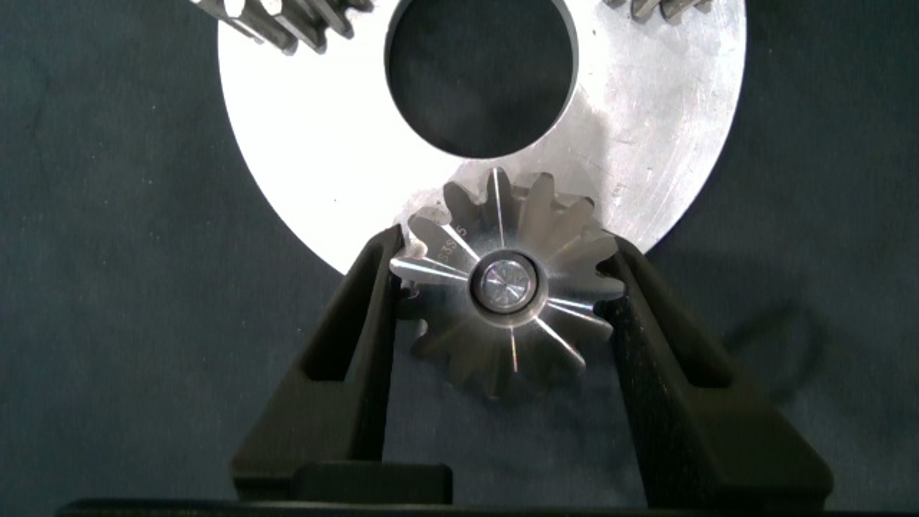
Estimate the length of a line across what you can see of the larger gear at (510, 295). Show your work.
Real span ≈ 4.6 cm
Opposite edges: (488, 174), (526, 381)
Span in pixels = √((526 − 488)² + (381 − 174)²) = 210 px
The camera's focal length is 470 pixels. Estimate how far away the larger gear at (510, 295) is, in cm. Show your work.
Depth = focal length × real span ÷ span in pixels = 470 × 4.6 ÷ 210 = 10.3 cm
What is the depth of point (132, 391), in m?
0.145
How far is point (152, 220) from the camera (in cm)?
13.6
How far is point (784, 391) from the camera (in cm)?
14.6
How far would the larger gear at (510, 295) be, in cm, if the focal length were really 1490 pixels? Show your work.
Depth = focal length × real span ÷ span in pixels = 1490 × 4.6 ÷ 210 = 32.6 cm
